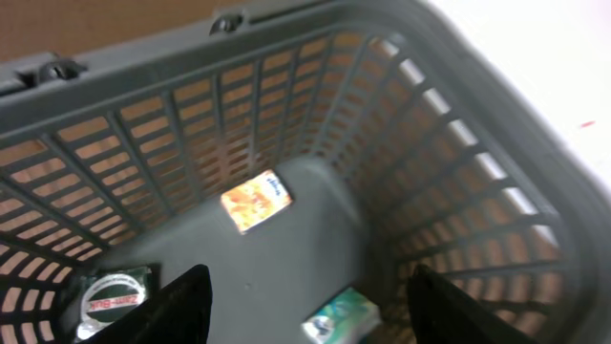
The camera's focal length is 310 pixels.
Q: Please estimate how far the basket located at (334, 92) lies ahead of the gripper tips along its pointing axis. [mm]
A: 266 mm
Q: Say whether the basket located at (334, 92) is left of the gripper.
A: No
